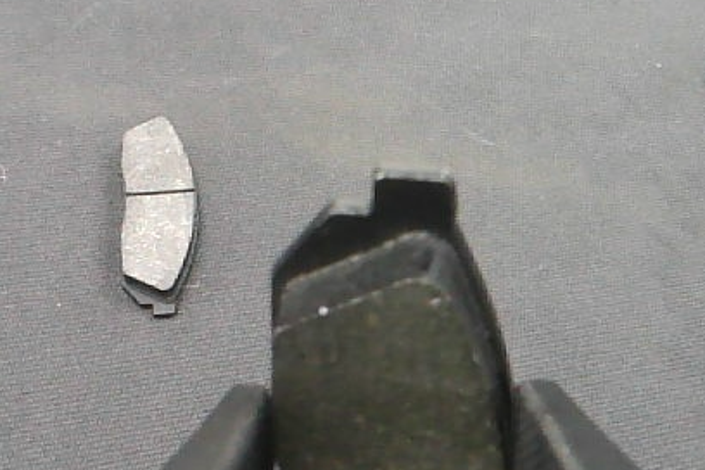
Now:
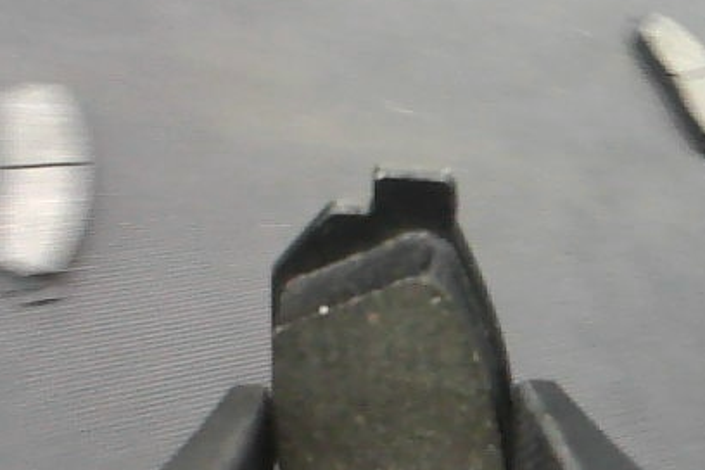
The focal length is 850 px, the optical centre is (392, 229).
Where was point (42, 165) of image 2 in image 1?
[158, 192]
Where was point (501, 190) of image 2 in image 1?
[585, 217]
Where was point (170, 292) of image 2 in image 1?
hidden
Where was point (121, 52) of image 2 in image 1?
[227, 90]
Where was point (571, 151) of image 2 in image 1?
[652, 179]
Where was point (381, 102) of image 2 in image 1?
[467, 134]
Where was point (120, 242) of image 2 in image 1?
[228, 263]
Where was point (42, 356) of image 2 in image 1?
[160, 367]
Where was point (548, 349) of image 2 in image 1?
[635, 370]
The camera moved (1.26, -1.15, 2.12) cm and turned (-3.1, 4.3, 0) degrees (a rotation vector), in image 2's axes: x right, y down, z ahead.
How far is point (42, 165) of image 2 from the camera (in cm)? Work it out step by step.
Same point in image 1: (158, 192)
Lens distortion: small
With the camera's turn undone = (158, 192) rotated by (3.1, -4.3, 0) degrees = (87, 144)
Parallax in x = 87 - 42 = 45 px
Pixels from centre = 87 - 392 = -305 px
Depth = (focal length * move right - pixels from centre * move ahead) / parallax = (850 * 1.26 - (-305) * 2.12) / 45 = (1071 - (-646.6)) / 45 = 1717.6 / 45 = 38.2 cm
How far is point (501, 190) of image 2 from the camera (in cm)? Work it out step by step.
Same point in image 1: (585, 217)
Lens distortion: small
With the camera's turn undone = (585, 217) rotated by (3.1, -4.3, 0) degrees = (519, 171)
Parallax in y = 171 - 190 = -19 px
Pixels from centre = 171 - 229 = -58 px
Depth = (focal length * move down - pixels from centre * move ahead) / parallax = (850 * (-1.15) - (-58) * 2.12) / (-19) = (-977.5 - (-122.96)) / (-19) = -854.54 / (-19) = 45.0 cm
